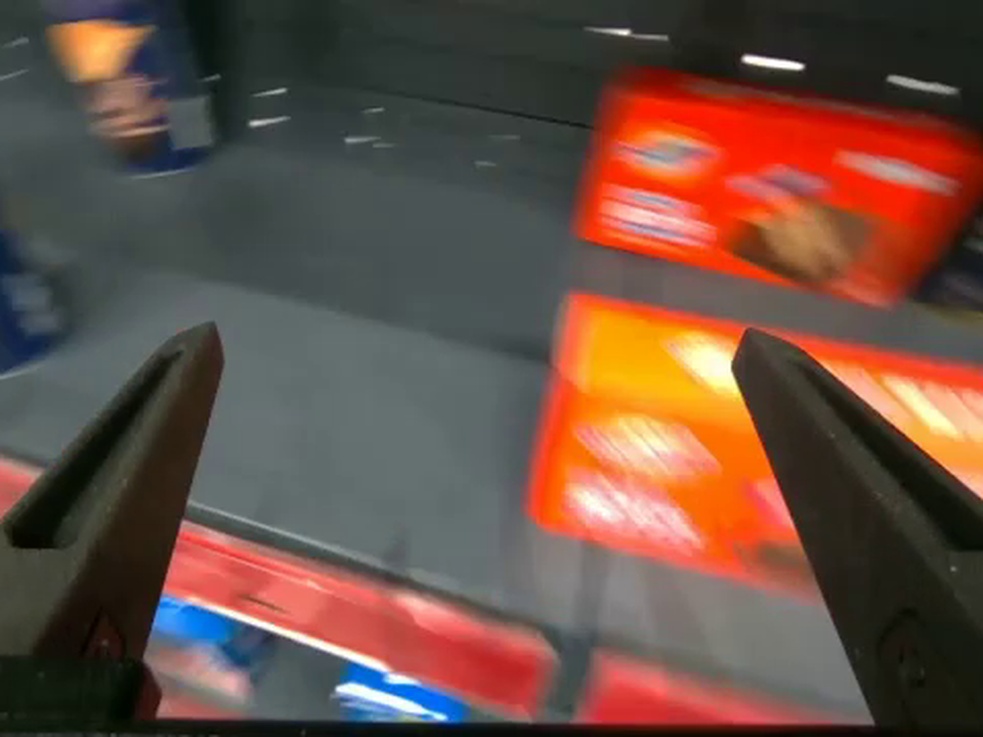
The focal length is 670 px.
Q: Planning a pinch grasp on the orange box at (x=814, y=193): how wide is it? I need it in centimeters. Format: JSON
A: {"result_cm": 10.6}
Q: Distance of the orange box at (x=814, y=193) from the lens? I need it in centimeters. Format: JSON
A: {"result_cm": 37.9}
